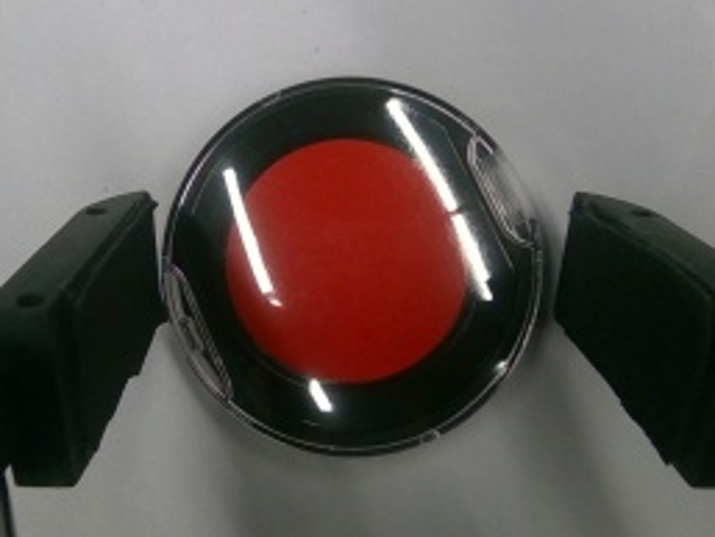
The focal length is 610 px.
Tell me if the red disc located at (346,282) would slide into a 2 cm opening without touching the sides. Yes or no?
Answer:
no
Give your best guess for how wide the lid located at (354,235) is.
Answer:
6.0 cm
